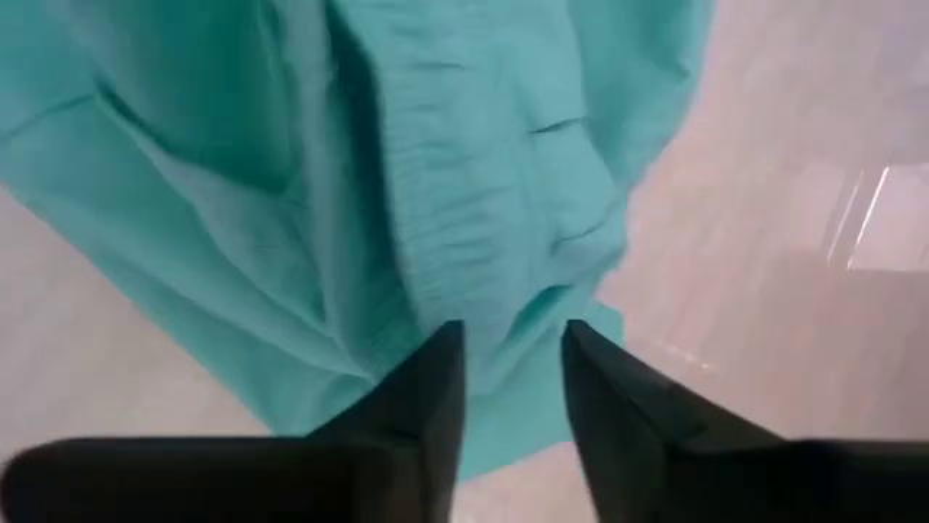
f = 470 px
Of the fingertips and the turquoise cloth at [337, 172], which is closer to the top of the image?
The turquoise cloth at [337, 172] is nearer the top of the image than the fingertips.
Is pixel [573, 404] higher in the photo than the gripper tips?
No.
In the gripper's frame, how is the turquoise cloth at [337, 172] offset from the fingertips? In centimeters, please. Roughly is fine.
The gripper should go 5 cm left, 3 cm up and 3 cm forward.
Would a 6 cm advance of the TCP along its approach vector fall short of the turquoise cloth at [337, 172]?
No
